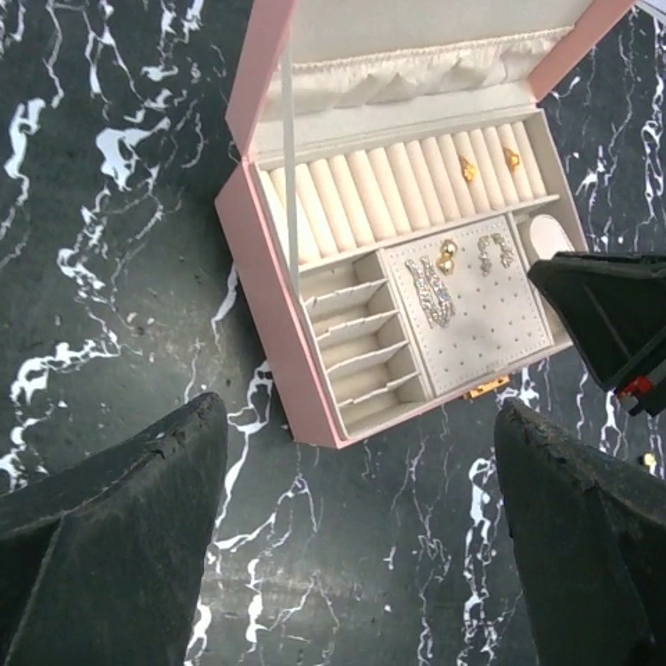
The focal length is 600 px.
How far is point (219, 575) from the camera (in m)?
0.38
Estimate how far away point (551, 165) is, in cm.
43.1
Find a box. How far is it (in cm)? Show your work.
Position in the image: (393, 201)
Edges: (222, 224), (580, 224)
Span in the image = 580 - 222 = 358 px
Actual span ≈ 25.1 cm
Distance = focal length × actual span / span in the image = 600 × 25.1 / 358 = 42.1 cm
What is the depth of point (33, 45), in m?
0.36
